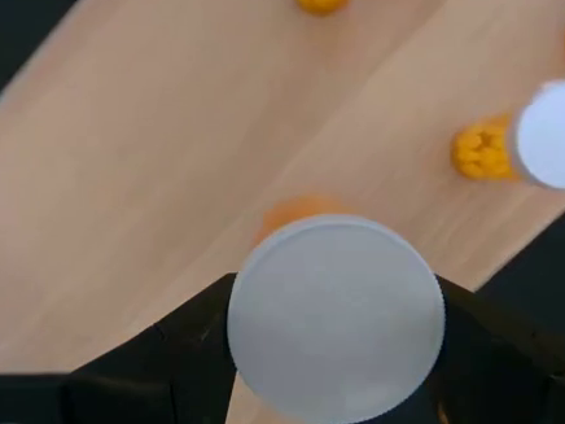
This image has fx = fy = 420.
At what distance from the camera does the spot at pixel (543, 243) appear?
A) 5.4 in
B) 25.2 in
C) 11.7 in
C
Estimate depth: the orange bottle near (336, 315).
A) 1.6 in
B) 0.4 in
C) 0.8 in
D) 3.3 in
D
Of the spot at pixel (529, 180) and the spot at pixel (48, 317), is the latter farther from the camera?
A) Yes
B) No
A
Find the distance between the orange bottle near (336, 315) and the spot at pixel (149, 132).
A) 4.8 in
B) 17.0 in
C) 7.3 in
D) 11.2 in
A
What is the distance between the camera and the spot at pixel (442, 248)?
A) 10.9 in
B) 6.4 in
B
